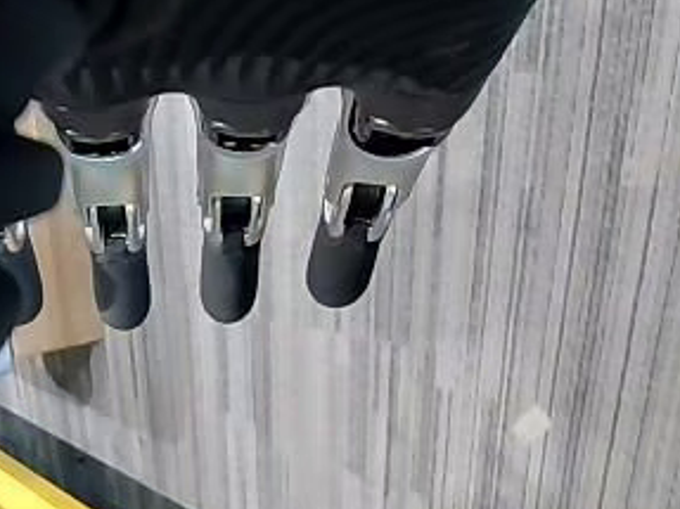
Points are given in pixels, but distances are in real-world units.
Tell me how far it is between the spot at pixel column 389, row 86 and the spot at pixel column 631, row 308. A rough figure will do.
55 cm
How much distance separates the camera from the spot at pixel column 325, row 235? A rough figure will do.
17 cm
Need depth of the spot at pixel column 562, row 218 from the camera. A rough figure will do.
62 cm
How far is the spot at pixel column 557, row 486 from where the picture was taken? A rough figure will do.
65 cm
